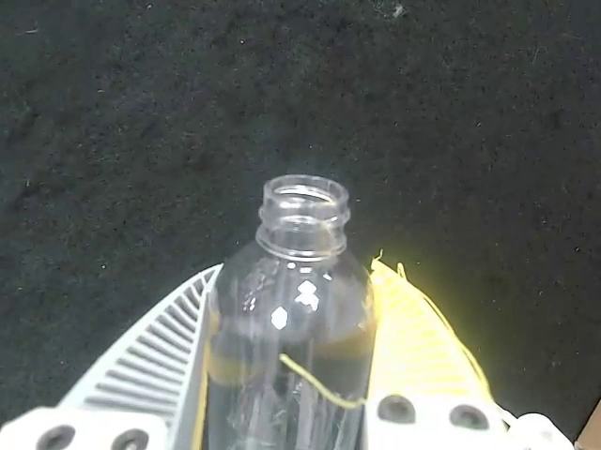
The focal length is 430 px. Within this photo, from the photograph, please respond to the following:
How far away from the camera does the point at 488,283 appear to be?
0.691ft

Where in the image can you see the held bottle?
[302, 211]

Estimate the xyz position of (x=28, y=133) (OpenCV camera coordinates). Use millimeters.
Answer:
(-112, -37, 183)

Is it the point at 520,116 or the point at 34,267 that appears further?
the point at 520,116

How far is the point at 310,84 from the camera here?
0.213 meters

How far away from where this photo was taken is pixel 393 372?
0.093 metres

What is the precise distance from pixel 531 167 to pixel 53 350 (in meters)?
0.243

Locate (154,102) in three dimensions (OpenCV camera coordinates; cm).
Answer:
(-6.2, -5.4, 19.6)

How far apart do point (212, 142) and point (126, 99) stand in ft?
0.140

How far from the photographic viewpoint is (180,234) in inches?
7.38

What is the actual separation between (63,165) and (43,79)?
4.1 centimetres

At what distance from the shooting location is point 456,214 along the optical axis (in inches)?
8.44

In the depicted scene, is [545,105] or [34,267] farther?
[545,105]

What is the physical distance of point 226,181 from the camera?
196 millimetres

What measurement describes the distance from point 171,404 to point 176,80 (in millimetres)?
158

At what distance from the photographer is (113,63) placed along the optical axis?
19.6 centimetres

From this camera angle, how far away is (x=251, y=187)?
7.78 inches

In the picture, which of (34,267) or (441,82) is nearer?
(34,267)
